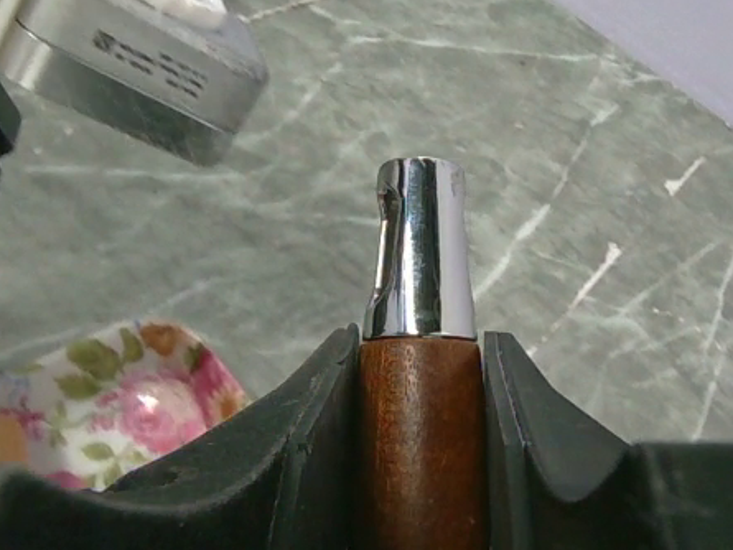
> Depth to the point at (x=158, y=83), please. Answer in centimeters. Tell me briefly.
The point at (x=158, y=83) lies at roughly 13.3cm from the camera.
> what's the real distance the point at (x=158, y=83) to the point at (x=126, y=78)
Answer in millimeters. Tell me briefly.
The segment joining the point at (x=158, y=83) and the point at (x=126, y=78) has a length of 5mm.
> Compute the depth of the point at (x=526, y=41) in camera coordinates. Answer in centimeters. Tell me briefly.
The range from the camera to the point at (x=526, y=41) is 42.9cm.
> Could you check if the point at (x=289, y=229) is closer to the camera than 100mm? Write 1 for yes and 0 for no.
0
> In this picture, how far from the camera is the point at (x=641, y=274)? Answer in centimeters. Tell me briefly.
In camera coordinates, the point at (x=641, y=274) has a depth of 33.2cm.
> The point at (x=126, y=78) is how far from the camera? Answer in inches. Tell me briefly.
Seen from the camera, the point at (x=126, y=78) lies at a depth of 5.1in.
